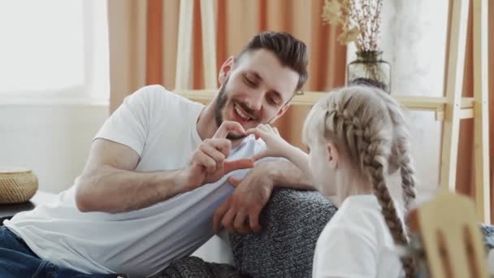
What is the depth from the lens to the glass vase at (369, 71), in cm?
208.6
